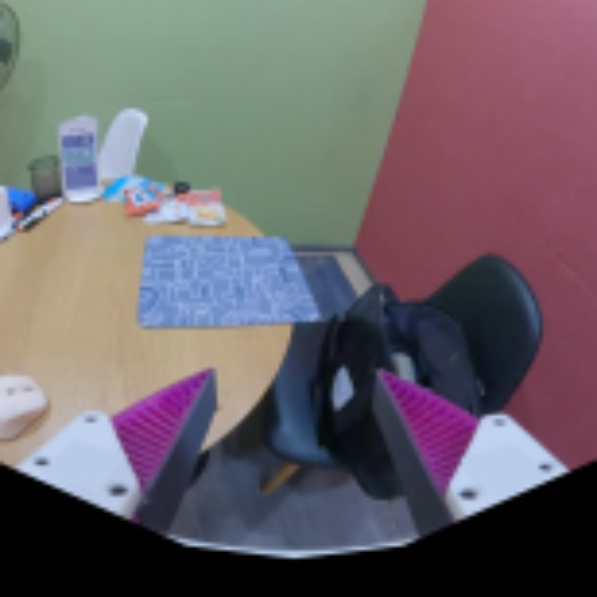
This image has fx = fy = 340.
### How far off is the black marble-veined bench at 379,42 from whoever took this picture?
no black marble-veined bench visible

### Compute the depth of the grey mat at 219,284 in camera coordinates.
about 23.0 inches

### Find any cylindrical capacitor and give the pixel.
no cylindrical capacitor in this image

